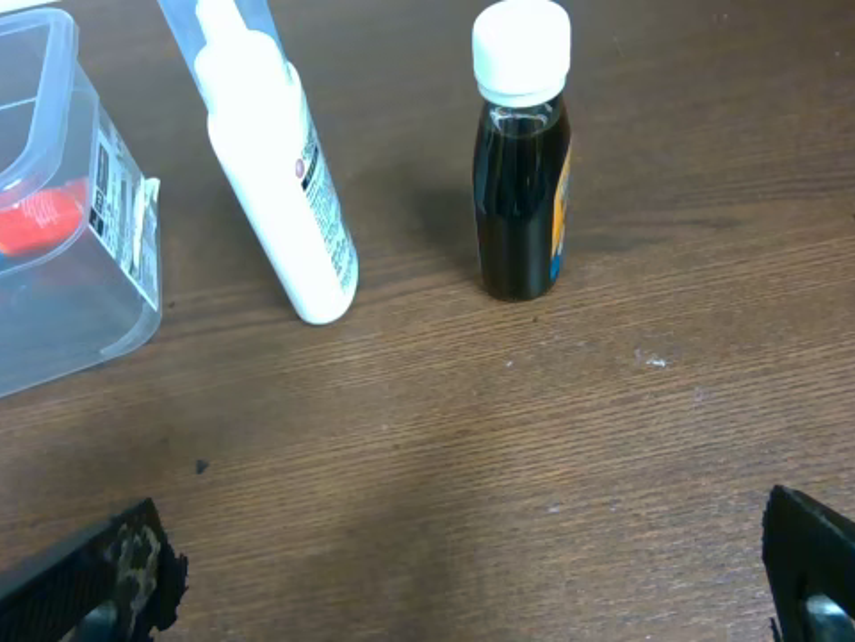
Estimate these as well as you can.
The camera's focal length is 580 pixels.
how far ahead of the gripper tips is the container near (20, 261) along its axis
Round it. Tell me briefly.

Roughly 5 inches ahead of the tips.

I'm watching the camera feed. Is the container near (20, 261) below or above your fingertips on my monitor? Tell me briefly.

In the picture, the container near (20, 261) is above the fingertips.

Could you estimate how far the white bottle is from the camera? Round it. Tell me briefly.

7 inches, roughly.

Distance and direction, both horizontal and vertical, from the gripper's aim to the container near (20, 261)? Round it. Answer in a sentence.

It needs 6 inches to the left and 0 inches up.

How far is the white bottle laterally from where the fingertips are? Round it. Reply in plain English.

2 inches to the left to line up with the white bottle.

